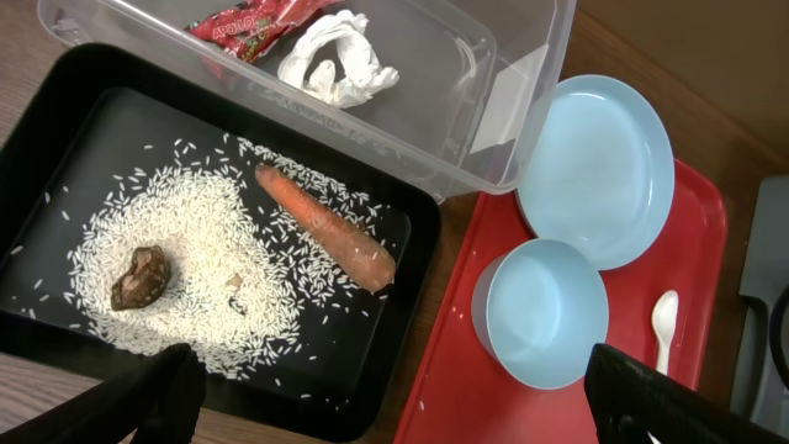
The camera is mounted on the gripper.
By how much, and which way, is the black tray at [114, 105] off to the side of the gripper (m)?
Left 0.198 metres
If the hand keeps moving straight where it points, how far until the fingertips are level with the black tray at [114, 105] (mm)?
216 millimetres
